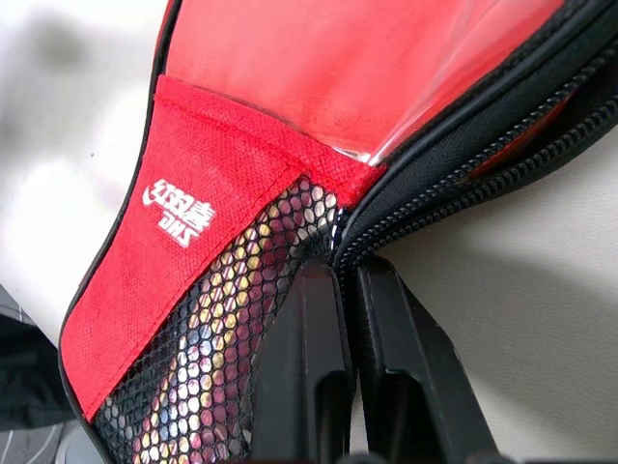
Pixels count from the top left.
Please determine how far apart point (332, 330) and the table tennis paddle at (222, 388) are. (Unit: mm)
52 millimeters
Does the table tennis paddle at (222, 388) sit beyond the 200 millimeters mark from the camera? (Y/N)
N
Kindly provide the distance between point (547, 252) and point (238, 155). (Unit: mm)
86 millimeters
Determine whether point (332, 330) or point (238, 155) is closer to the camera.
point (332, 330)
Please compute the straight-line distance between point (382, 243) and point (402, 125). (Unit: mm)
27 millimeters
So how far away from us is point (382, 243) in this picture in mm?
84 millimeters
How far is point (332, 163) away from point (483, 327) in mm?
57 millimeters
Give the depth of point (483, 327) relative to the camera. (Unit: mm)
98 millimeters
